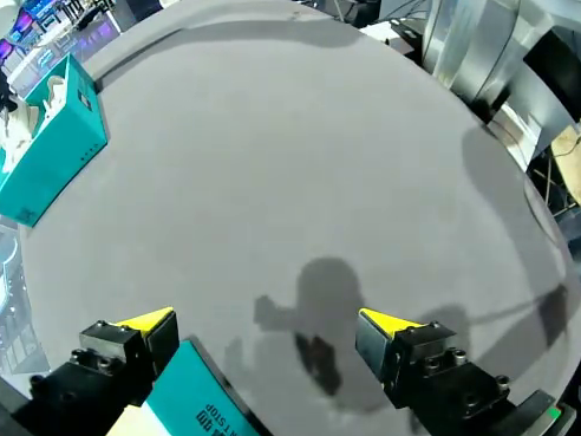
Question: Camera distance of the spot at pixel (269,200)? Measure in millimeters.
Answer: 327mm

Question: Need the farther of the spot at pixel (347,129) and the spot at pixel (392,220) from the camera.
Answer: The spot at pixel (347,129)

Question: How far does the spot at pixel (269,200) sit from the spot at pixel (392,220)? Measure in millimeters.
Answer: 164mm

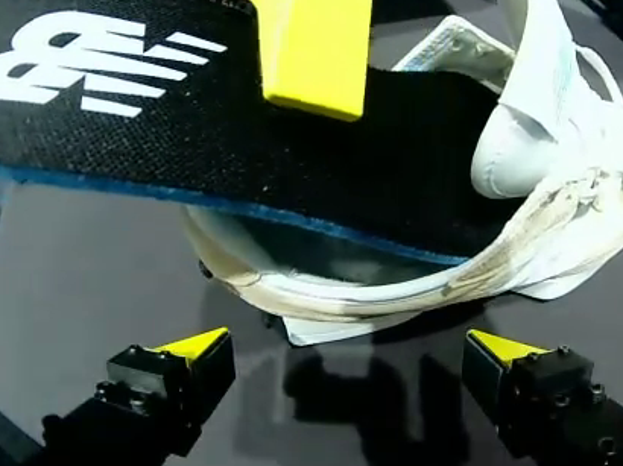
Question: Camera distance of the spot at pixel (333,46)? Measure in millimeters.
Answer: 60mm

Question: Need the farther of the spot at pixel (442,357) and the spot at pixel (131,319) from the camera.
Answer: The spot at pixel (131,319)

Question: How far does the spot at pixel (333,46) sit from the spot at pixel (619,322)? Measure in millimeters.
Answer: 226mm

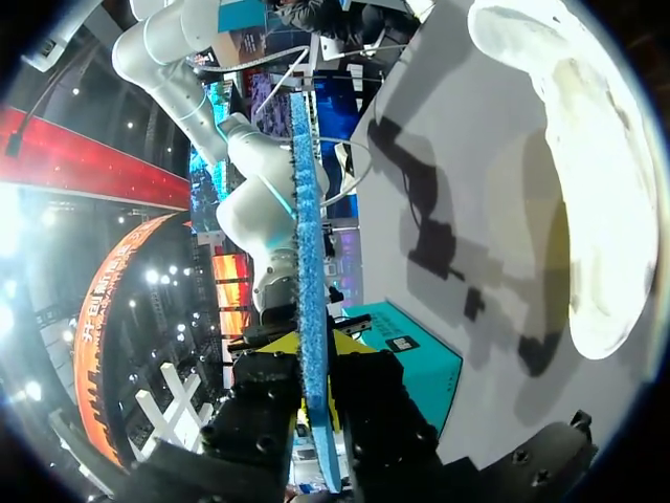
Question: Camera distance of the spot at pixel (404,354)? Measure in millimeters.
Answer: 349mm

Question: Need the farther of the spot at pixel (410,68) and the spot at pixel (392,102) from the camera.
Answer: The spot at pixel (392,102)

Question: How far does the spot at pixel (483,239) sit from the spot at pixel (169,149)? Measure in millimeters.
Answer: 6346mm

